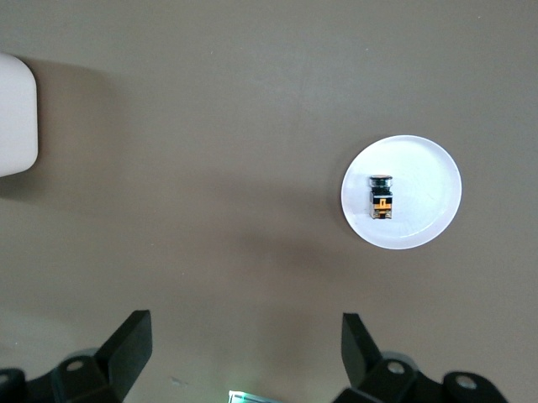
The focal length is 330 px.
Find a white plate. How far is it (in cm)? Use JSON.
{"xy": [426, 182], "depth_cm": 52.0}
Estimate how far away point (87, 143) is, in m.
0.572
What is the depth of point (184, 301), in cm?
62.0
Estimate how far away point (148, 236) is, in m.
0.599
